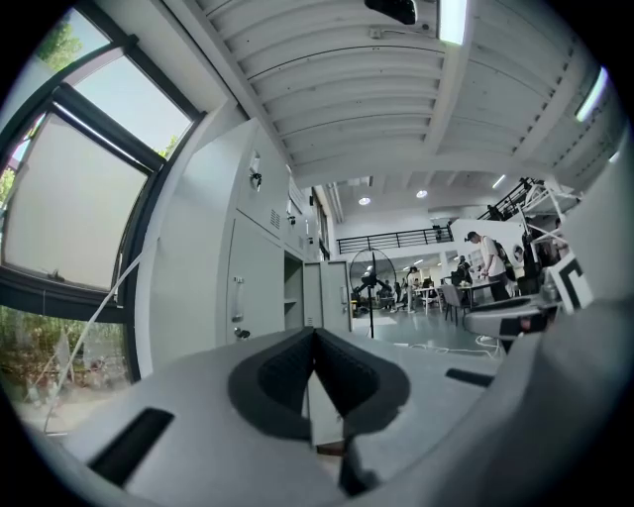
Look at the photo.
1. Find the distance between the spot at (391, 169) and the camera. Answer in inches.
64.0 in.
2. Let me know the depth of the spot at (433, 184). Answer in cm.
467.8 cm.
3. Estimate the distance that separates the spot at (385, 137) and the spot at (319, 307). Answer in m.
1.998 m.
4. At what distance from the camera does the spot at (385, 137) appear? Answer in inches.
56.7 in.
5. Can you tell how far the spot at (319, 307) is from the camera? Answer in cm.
77.9 cm.
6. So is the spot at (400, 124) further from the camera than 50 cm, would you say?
Yep.
